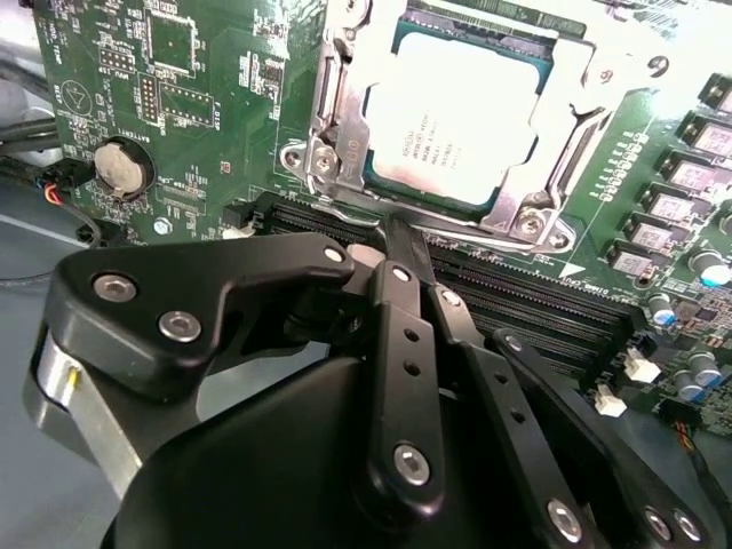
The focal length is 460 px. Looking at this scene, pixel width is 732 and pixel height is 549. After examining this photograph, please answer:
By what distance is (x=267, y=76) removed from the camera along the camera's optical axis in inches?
5.67

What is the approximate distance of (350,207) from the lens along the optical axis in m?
0.161

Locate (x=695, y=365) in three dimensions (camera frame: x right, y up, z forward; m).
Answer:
(0.120, -0.034, 0.162)

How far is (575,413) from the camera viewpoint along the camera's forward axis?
0.100m

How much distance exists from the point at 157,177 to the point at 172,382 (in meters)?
0.130

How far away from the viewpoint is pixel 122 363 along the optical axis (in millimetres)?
69

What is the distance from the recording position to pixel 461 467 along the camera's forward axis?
0.078 meters

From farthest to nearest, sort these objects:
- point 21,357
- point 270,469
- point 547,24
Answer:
point 21,357 → point 547,24 → point 270,469

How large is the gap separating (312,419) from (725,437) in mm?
195

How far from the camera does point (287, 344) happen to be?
0.373 feet

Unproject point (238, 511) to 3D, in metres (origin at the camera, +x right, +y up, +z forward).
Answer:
(-0.016, -0.030, 0.056)

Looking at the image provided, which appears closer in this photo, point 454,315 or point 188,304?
point 188,304

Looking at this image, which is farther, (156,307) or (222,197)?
(222,197)

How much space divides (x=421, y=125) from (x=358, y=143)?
21 mm

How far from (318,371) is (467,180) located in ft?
0.271

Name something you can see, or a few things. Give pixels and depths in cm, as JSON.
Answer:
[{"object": "metal-framed socket", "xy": [333, 127], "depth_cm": 14.4}, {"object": "coin battery", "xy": [124, 170], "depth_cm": 17.1}, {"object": "cpu", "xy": [458, 114], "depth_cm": 12.9}, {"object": "green motherboard", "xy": [196, 69], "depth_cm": 14.8}]

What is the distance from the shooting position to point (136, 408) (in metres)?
0.069

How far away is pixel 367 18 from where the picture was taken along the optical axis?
122 millimetres
